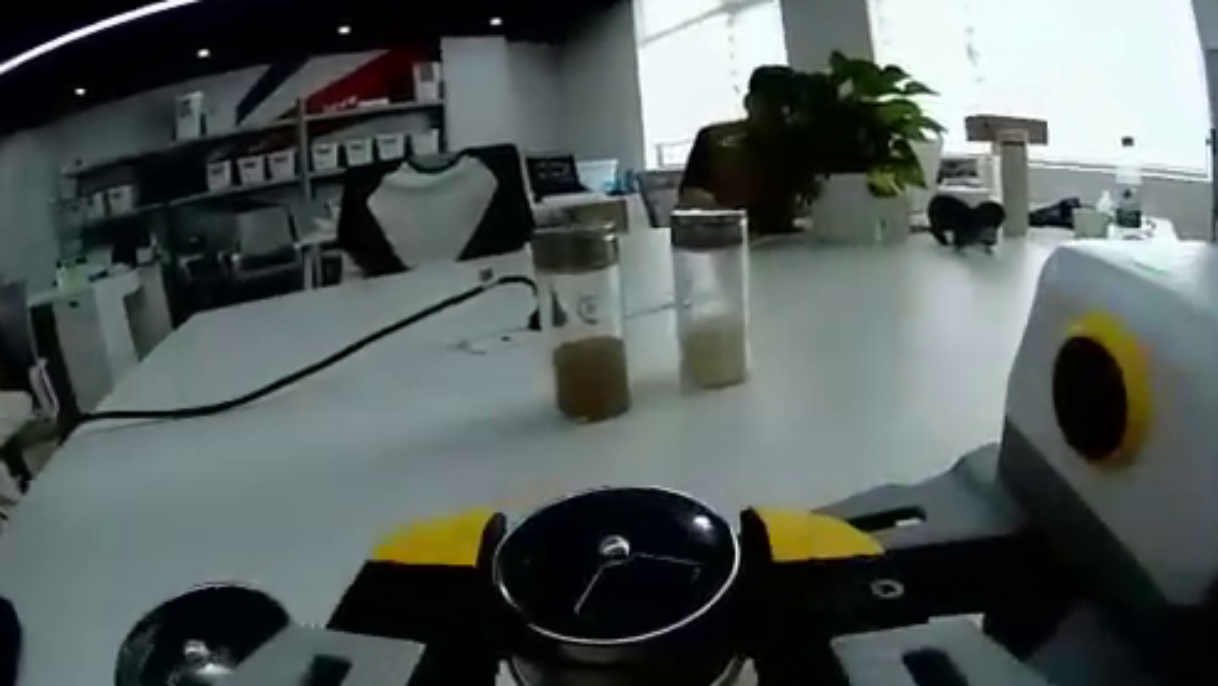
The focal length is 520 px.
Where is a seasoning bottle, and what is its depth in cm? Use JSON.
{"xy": [575, 268], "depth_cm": 30.9}
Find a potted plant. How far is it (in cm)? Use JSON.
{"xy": [840, 132], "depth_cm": 87.7}
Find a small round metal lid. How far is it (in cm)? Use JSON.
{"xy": [607, 565], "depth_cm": 8.9}
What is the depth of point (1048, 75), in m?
1.598
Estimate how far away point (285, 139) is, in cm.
402.1
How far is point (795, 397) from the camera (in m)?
0.334
